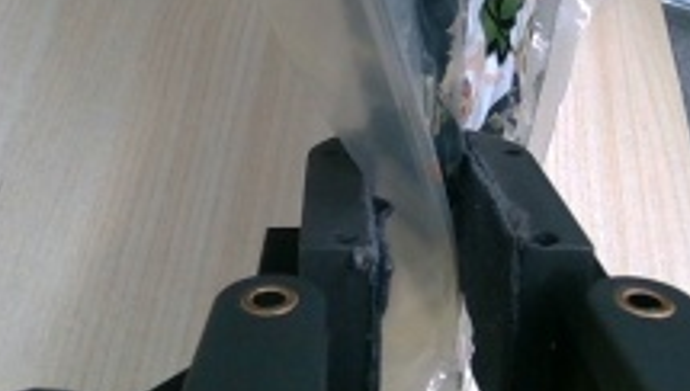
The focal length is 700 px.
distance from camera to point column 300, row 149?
~6.9 inches.
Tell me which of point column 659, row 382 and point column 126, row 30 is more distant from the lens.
Point column 126, row 30.
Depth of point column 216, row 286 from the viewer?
~6.0 inches.
